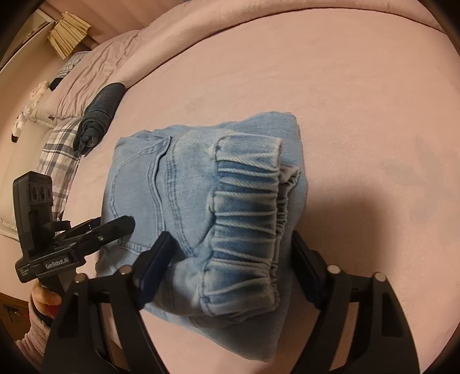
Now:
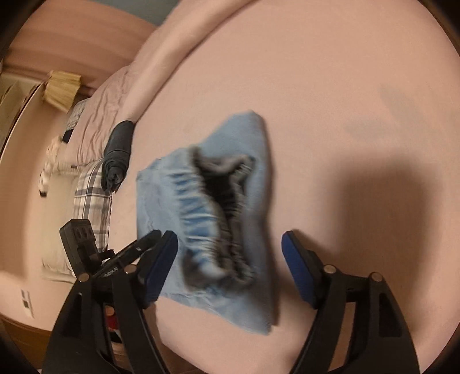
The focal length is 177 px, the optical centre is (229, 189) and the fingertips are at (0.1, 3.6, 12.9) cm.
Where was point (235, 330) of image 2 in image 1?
[216, 350]
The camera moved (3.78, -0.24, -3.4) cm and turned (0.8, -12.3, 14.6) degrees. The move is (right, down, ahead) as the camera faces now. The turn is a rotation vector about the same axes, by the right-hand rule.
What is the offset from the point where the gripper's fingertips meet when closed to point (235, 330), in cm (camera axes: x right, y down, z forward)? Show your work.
In image 1: (216, 350)
Lens distortion: too large to triangulate
Depth: about 13.0 cm
Right of the camera: about 0.5 cm
Down from the camera: about 13.5 cm
From the fingertips = (right, down, depth) - fingertips = (0.5, 13.5, 13.0) - (0.1, 3.6, 12.9) = (0.4, 9.9, 0.1) cm
Between the fingers? no
